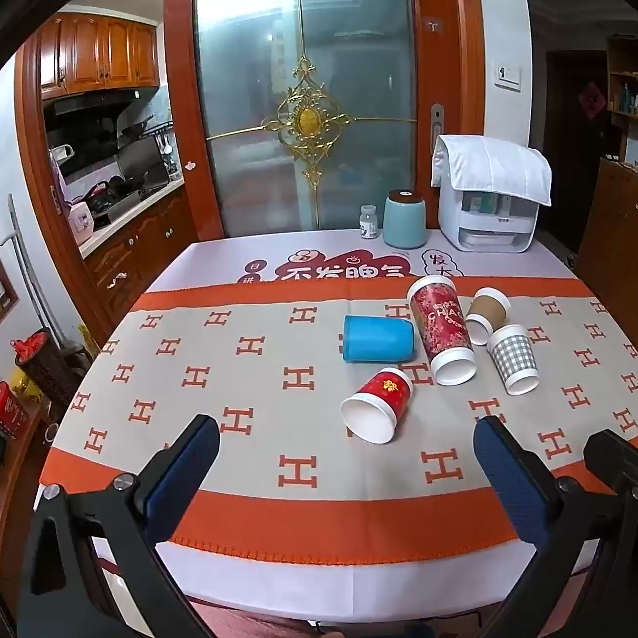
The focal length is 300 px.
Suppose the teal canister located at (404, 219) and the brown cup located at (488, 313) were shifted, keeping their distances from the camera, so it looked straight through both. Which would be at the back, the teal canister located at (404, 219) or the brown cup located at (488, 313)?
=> the teal canister
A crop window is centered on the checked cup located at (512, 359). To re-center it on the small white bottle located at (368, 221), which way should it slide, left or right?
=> left
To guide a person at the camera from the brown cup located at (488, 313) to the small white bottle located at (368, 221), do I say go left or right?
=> left
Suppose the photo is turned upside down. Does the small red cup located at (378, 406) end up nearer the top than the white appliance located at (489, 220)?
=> yes
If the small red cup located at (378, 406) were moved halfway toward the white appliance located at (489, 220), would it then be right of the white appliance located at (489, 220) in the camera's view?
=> no
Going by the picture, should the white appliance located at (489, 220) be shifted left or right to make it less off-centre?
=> left
